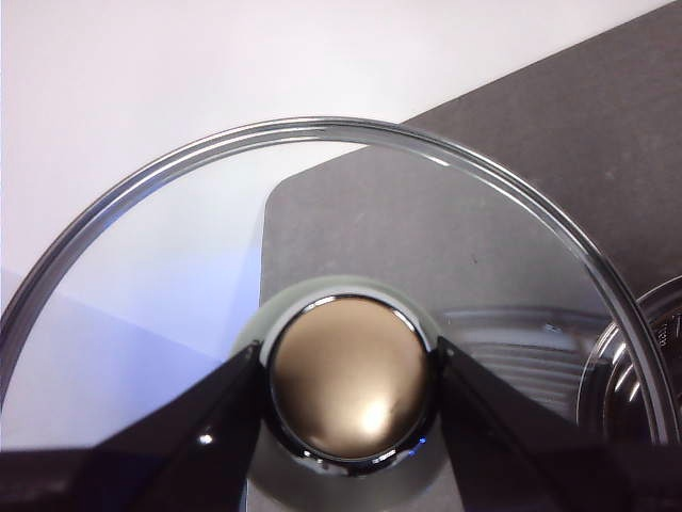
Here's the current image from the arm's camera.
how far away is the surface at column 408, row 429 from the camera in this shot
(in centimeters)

It's 10.8 cm away.

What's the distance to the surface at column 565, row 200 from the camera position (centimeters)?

59.0 cm or so.

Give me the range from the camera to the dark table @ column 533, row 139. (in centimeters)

The dark table @ column 533, row 139 sits about 65.3 cm away.

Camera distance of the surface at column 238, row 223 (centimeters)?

Roughly 78.6 cm from the viewpoint.

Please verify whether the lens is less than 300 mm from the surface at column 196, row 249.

nope

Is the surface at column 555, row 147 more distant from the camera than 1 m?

nope

